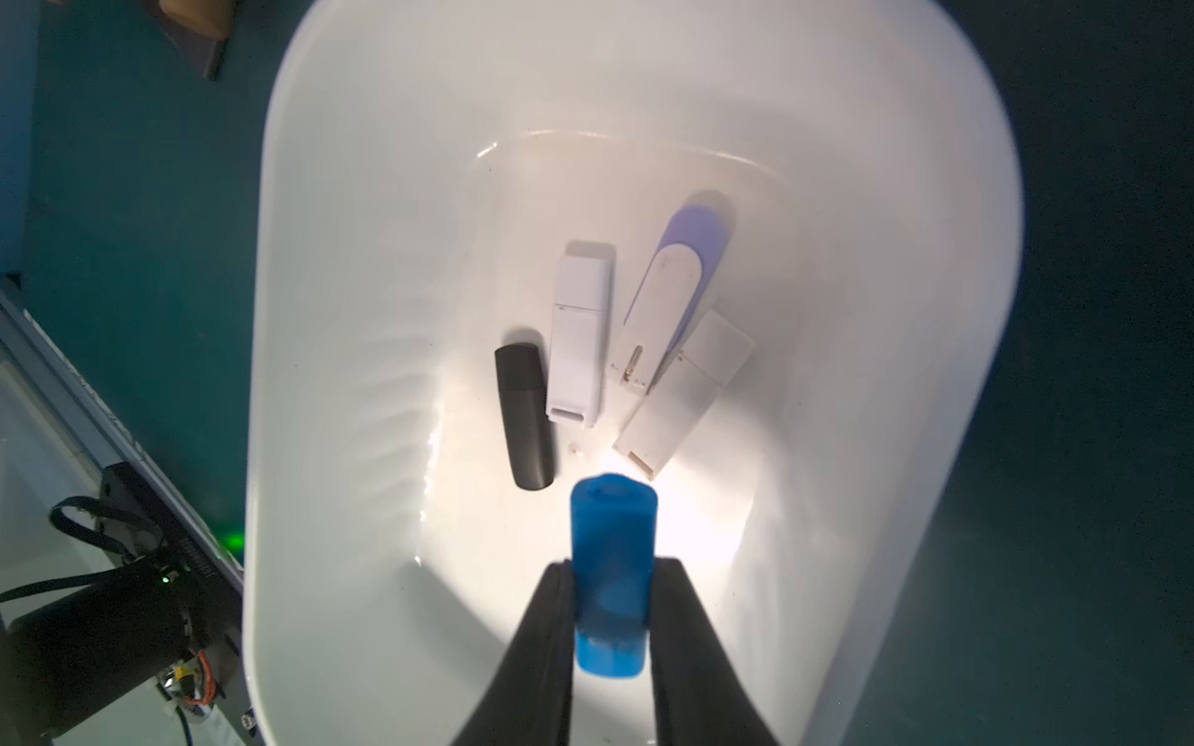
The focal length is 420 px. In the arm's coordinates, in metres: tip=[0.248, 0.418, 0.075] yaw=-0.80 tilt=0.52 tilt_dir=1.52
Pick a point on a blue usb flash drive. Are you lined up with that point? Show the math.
Blue usb flash drive: pixel (613, 549)
Where the gripper would land: (597, 596)
Error right in the image ≈ 0.007 m
Error up in the image ≈ 0.017 m
Image right, in the arm's axes = (cos(yaw), sin(yaw)) = (cos(-0.80), sin(-0.80)) = (0.697, -0.717)
Image up, in the arm's axes = (-sin(yaw), cos(yaw)) = (0.717, 0.697)
Move = error right × image right + error up × image up = 0.007 × (0.697, -0.717) + 0.017 × (0.717, 0.697) = (0.017, 0.007) m
Goal = tip + move = (0.248, 0.418) + (0.017, 0.007) = (0.265, 0.425) m
Length of the move = √(0.017² + 0.007²) = 0.018 m
Lined up (within 0.02 m)? 0.018 < 0.02, so yes
